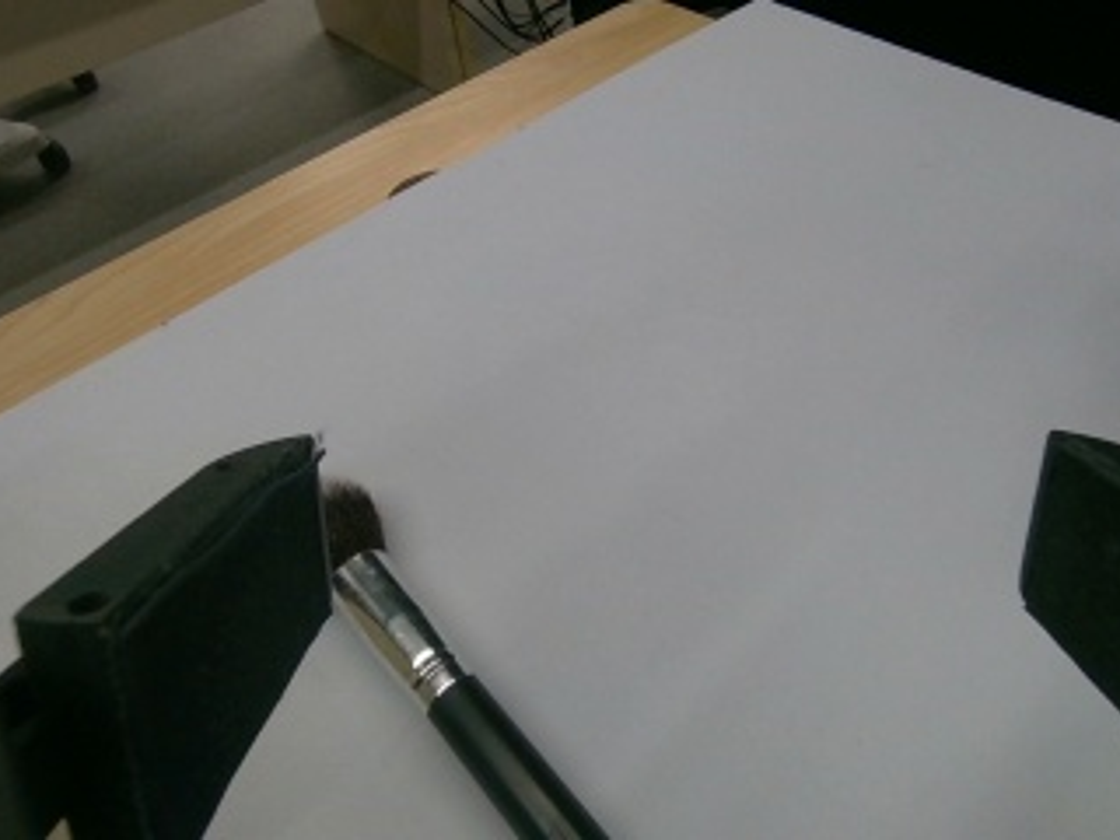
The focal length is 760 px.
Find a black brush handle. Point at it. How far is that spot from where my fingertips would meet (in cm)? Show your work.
Where the fingertips would meet: at (657, 470), depth ≈ 11.4 cm
Black brush handle: at (533, 796), depth ≈ 18.7 cm
Ahead = object depth − fingertip depth = 18.7 − 11.4 = 7.3 cm
Right of the fingertips ≈ -2.4 cm
Down from the fingertips ≈ 8.5 cm
Straight-line distance = √(ahead² + right² + down²) = √(7.3² + (-2.4)² + 8.5²) = 11.5 cm
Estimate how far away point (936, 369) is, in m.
0.280
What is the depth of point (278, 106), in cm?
164.8
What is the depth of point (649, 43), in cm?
48.6
